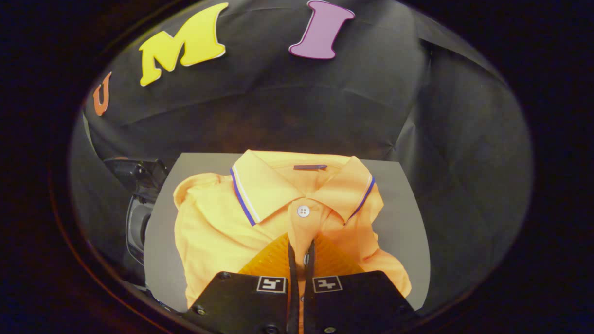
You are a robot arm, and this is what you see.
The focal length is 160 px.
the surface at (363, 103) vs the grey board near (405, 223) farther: The surface at (363, 103)
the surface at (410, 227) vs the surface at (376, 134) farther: The surface at (376, 134)
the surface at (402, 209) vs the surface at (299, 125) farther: The surface at (299, 125)
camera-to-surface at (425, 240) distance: 11.4 cm
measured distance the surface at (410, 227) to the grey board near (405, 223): 0.9 cm
